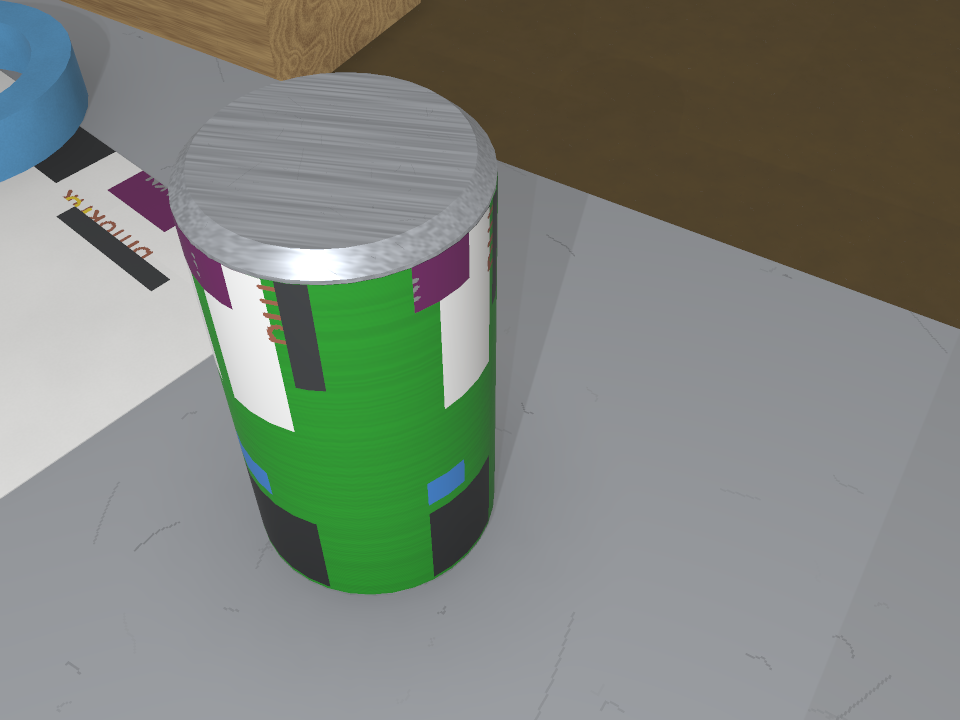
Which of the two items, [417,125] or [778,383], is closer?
[417,125]

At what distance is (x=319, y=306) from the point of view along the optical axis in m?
0.187

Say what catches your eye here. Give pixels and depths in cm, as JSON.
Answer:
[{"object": "can", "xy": [351, 318], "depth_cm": 19.0}]

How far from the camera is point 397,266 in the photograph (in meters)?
0.185

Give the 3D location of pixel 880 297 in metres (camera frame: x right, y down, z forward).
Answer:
(0.543, -0.085, 1.373)

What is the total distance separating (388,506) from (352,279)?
73 mm

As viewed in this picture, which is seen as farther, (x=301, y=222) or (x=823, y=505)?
(x=823, y=505)

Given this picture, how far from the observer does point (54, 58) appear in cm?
40.6

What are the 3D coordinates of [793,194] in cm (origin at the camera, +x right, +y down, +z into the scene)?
(47.1, -24.9, 152.2)

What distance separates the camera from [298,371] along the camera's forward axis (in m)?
0.202

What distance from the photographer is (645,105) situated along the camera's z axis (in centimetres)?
168.0

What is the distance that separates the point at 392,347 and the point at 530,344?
13.9 centimetres

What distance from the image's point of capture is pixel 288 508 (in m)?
0.245

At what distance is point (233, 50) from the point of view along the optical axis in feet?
5.343

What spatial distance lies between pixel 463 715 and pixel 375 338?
0.353 feet

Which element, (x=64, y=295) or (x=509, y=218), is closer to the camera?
(x=64, y=295)

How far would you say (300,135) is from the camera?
8.08 inches

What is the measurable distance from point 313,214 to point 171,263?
0.618ft
